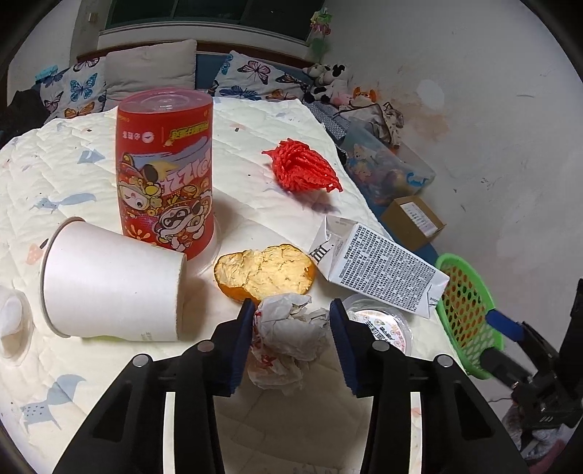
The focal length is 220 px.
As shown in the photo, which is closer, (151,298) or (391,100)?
(151,298)

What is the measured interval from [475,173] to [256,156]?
0.952 m

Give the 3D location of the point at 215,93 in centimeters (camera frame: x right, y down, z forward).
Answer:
(-45.9, -93.6, 107.1)

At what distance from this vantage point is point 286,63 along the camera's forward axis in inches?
53.53

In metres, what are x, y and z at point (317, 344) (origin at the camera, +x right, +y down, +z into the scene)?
(0.014, 0.051, 0.111)

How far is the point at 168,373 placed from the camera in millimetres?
66

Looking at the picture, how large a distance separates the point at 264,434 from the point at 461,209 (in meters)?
1.064

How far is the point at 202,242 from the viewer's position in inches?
5.96

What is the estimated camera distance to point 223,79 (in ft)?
3.396

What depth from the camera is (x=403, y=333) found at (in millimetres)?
145

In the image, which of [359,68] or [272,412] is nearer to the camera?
[272,412]

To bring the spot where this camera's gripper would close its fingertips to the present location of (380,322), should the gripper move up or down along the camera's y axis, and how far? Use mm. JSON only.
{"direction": "down", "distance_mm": 22}

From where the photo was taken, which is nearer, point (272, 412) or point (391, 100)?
point (272, 412)

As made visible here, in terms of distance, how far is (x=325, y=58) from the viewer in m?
1.389

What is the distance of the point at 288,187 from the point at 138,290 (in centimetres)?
19.2

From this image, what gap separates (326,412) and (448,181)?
3.504 feet

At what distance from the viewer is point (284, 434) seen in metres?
0.106

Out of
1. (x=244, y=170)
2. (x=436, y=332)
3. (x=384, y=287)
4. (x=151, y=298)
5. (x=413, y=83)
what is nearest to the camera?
(x=151, y=298)

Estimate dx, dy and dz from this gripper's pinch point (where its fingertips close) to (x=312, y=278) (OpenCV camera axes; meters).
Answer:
(0.017, -0.012, 0.038)

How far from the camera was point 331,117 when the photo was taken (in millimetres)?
1161

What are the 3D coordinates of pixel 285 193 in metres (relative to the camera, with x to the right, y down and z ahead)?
(-0.006, -0.062, 0.252)

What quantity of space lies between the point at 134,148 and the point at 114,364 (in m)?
0.129

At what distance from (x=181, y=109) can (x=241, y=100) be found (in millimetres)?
401

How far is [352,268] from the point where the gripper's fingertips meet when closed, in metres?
0.044

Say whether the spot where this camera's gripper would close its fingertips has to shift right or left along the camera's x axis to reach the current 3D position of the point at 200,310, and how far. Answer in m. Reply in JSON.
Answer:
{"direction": "left", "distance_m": 0.062}

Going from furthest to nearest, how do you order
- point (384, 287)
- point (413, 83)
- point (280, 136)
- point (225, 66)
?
point (225, 66)
point (413, 83)
point (280, 136)
point (384, 287)

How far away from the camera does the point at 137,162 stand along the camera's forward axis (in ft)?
0.281
